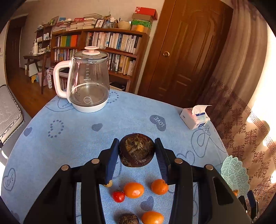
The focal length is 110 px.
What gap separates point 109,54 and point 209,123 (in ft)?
3.95

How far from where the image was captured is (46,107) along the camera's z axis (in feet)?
0.90

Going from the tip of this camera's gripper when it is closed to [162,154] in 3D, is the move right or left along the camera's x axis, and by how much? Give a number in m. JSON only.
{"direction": "right", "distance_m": 0.022}

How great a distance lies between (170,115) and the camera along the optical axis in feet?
1.42

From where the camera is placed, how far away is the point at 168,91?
1.32 meters

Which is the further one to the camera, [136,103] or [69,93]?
[136,103]

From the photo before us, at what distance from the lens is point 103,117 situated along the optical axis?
1.084ft

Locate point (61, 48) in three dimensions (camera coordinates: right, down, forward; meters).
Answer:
(-1.194, -1.036, 1.115)

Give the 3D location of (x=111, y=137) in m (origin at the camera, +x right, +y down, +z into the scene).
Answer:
(-0.070, 0.065, 0.283)

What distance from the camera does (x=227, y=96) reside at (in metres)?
0.69

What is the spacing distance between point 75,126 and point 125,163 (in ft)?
0.77

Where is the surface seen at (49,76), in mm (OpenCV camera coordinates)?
(-1653, -699, 1402)

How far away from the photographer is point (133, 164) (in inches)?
4.13

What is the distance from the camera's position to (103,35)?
96.3 centimetres

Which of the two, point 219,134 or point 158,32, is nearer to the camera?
point 219,134

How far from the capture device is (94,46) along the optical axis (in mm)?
257

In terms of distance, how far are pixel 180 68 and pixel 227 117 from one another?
77.9 cm

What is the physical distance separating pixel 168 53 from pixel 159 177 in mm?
1249

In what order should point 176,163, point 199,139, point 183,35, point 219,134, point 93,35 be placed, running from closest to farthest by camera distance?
1. point 176,163
2. point 199,139
3. point 219,134
4. point 183,35
5. point 93,35

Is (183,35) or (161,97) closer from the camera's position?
(183,35)

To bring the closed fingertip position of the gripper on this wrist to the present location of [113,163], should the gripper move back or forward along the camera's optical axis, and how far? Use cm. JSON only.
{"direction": "back", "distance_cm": 4.7}

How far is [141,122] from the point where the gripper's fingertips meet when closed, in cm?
23.2

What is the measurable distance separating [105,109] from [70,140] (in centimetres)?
16.9

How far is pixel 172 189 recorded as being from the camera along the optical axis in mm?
201

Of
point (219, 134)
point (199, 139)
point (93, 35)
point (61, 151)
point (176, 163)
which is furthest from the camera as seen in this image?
point (93, 35)

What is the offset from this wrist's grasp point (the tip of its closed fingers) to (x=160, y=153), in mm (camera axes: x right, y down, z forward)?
(21, 0, -42)

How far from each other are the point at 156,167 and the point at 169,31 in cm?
131.2
